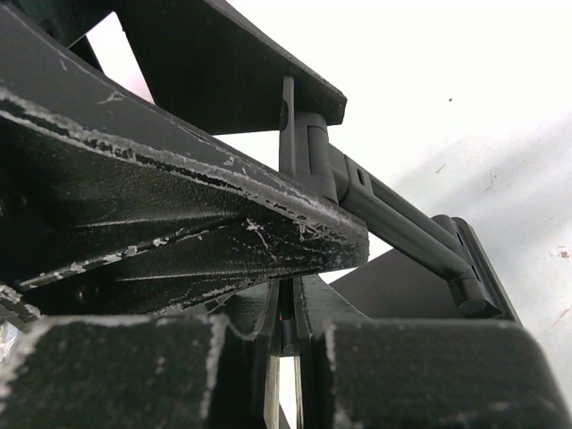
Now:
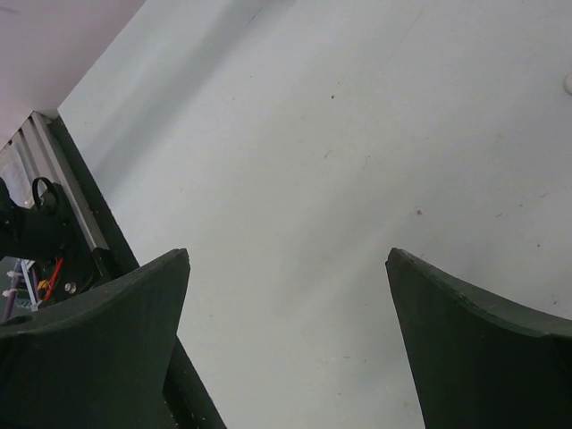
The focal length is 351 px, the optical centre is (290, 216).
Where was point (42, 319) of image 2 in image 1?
on the gripper
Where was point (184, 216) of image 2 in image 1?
hidden
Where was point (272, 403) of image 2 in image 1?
out of view
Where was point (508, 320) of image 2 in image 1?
on the gripper
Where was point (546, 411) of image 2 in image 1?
on the gripper
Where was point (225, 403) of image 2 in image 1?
out of view
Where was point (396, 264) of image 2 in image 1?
on the gripper
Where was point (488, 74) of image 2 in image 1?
out of view
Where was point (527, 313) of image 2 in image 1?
on the gripper
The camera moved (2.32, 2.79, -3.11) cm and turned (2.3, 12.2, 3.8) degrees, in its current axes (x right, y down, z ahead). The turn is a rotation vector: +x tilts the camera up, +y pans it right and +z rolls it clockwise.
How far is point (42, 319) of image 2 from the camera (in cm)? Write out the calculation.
Same point in image 1: it moves with the camera, so can't triangulate
Depth by eye ≈ 7.6 cm
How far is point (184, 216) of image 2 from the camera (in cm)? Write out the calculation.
Same point in image 1: hidden, so can't triangulate
Depth by eye ≈ 39.7 cm
